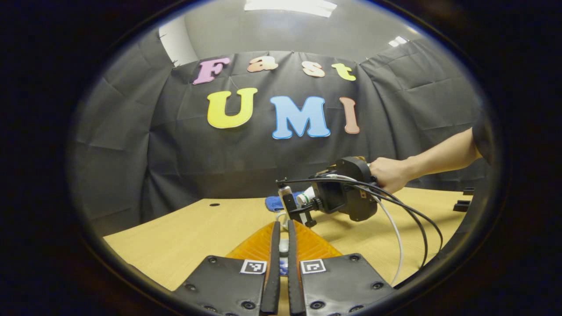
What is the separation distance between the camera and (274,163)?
0.83 metres

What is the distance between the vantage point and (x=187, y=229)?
33.9 centimetres

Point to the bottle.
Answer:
(305,196)

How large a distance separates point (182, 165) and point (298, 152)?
75.5 cm

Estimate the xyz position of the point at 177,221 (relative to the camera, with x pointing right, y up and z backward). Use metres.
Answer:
(-0.425, -0.272, -0.388)

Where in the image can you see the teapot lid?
(284,246)

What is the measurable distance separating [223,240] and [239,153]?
0.59m

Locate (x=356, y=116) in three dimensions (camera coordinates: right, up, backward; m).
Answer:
(0.541, 0.378, -0.912)

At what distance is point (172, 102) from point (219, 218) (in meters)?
0.99

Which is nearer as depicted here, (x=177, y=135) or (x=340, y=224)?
(x=340, y=224)

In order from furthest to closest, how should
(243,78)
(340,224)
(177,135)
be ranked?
(243,78) > (177,135) > (340,224)

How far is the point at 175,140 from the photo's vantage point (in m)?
0.73

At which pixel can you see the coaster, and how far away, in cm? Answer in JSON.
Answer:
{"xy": [274, 202], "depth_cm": 60.9}

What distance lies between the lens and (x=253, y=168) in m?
0.81

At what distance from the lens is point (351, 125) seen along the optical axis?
899 millimetres

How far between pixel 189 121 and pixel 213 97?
0.24 metres

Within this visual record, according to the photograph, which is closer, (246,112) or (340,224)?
(340,224)

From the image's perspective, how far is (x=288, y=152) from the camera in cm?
83.5

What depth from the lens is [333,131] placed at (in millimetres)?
872

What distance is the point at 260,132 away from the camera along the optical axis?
81.6 cm
